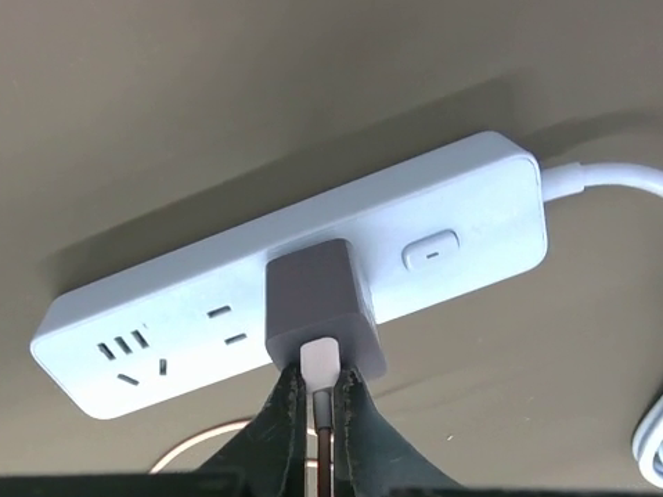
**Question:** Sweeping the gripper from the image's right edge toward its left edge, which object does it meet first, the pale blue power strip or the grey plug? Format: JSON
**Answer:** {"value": "the pale blue power strip"}

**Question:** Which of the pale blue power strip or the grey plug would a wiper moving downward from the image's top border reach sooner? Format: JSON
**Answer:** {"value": "the pale blue power strip"}

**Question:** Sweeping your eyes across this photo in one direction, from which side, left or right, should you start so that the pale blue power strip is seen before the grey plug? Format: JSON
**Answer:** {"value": "right"}

